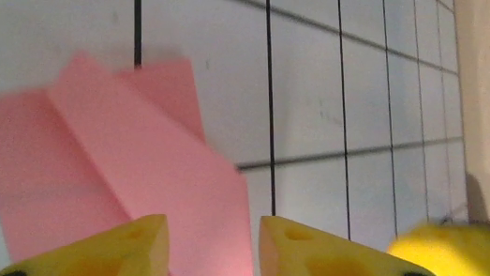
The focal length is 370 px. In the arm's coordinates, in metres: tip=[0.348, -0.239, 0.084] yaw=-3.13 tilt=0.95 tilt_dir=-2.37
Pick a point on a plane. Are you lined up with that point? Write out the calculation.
Plane: pixel (126, 162)
Spot straight below the gripper: (77, 202)
Offset right in the picture ≈ 0.019 m
Offset up in the picture ≈ 0.015 m
Picture right, in the arm's axes = (cos(yaw), sin(yaw)) = (cos(-3.13), sin(-3.13)) = (-1.000, -0.012)
Picture up, in the arm's axes = (-sin(yaw), cos(yaw)) = (0.012, -1.000)
Move = offset right × picture right + offset up × picture up = 0.019 × (-1.000, -0.012) + 0.015 × (0.012, -1.000) = (-0.019, -0.015) m
Goal = tip + move = (0.348, -0.239) + (-0.019, -0.015) = (0.329, -0.254) m
Length of the move = √((-0.019)² + (-0.015)²) = 0.024 m
Lined up (within 0.02 m)? 0.024 ≥ 0.02, so no
